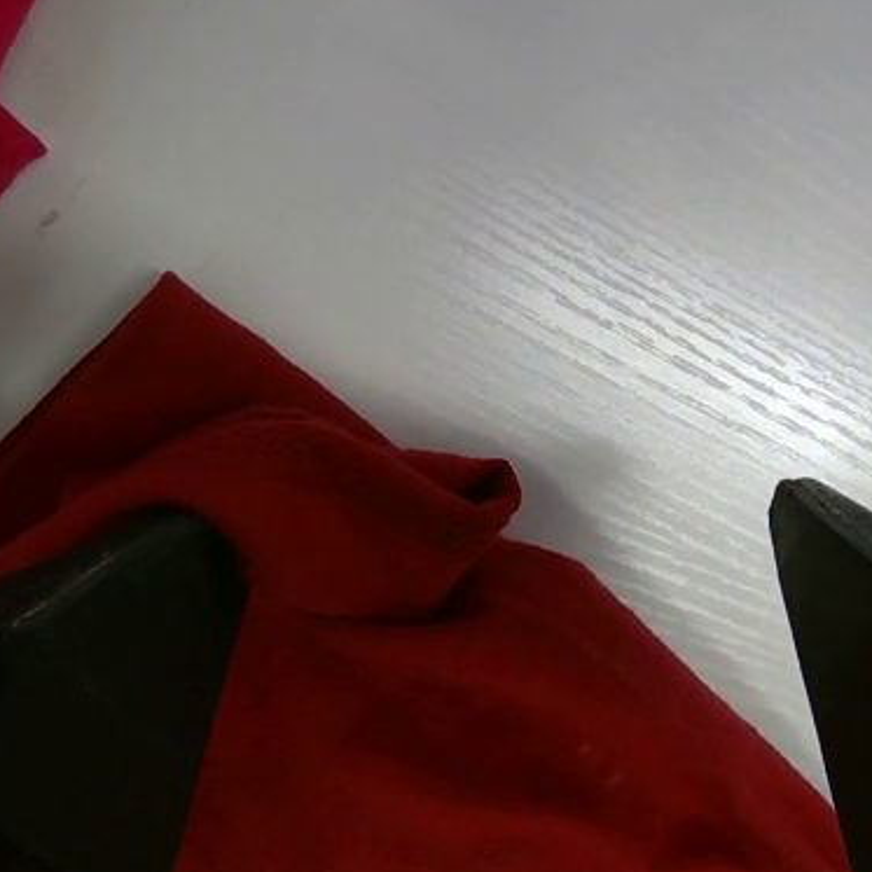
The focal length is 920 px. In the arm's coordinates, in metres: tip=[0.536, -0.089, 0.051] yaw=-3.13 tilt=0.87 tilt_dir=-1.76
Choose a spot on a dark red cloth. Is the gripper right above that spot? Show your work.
Dark red cloth: at (459, 756)
Spot straight below the gripper: (482, 475)
Error right in the image ≈ -0.006 m
Error up in the image ≈ -0.054 m
Image right, in the arm's axes = (cos(yaw), sin(yaw)) = (cos(-3.13), sin(-3.13)) = (-1.000, -0.012)
Image up, in the arm's axes = (-sin(yaw), cos(yaw)) = (0.012, -1.000)
Move = error right · image right + error up · image up = -0.006 · (-1.000, -0.012) + (-0.054) · (0.012, -1.000) = (0.005, 0.054) m
Goal = tip + move = (0.536, -0.089) + (0.005, 0.054) = (0.541, -0.035) m
Distance to move = √(0.005² + 0.054²) = 0.054 m
Lined up (within 0.02 m)? 0.054 ≥ 0.02, so no
